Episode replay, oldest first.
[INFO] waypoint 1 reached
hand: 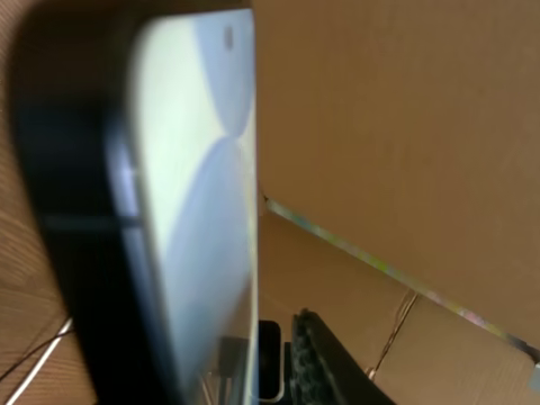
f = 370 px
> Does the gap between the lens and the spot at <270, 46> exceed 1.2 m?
no
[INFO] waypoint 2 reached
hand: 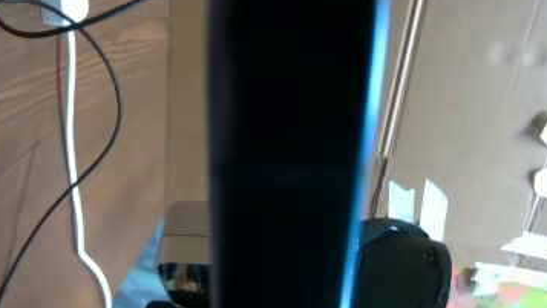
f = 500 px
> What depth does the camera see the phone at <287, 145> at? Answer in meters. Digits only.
0.044
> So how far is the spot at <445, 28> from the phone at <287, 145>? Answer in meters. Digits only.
0.930
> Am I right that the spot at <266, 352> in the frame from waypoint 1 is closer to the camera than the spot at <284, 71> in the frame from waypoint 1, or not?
yes
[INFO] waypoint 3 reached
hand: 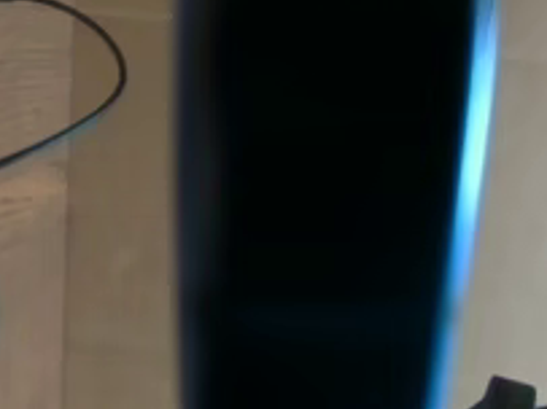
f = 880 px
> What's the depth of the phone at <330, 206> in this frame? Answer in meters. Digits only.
0.045
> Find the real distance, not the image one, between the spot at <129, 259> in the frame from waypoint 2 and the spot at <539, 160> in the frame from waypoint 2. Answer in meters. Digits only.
0.788
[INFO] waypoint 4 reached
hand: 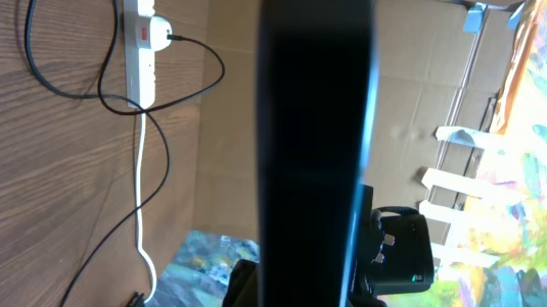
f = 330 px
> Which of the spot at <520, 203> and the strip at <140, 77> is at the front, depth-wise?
strip at <140, 77>
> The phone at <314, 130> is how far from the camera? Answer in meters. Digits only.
0.044
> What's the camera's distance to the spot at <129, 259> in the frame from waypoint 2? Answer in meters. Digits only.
0.873
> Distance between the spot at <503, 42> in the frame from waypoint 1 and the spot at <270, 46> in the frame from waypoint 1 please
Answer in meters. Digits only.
0.276
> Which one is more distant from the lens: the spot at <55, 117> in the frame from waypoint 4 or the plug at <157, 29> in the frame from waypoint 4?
plug at <157, 29> in the frame from waypoint 4
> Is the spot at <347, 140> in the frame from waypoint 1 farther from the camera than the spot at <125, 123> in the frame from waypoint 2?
no
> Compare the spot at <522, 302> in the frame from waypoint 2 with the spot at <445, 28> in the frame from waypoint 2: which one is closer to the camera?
spot at <445, 28> in the frame from waypoint 2
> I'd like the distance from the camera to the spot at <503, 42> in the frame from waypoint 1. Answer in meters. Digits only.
0.333
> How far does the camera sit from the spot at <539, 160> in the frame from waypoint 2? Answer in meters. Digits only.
0.970
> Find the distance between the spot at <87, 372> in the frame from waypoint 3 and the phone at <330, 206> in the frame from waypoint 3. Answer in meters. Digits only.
1.069
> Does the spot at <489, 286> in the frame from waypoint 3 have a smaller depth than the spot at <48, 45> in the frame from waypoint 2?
no
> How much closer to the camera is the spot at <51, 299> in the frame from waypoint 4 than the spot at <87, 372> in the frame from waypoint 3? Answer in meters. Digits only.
0.626
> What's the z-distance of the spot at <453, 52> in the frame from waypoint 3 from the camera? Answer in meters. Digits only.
0.043
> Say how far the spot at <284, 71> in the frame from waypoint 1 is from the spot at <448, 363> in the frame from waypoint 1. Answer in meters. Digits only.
0.745
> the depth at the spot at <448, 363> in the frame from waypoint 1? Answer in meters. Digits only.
0.854
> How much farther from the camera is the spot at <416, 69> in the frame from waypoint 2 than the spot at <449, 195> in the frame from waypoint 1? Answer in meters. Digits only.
0.375
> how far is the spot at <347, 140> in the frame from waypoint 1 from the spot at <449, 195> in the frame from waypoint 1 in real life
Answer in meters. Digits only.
0.168
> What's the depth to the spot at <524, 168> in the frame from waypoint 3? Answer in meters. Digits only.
0.988
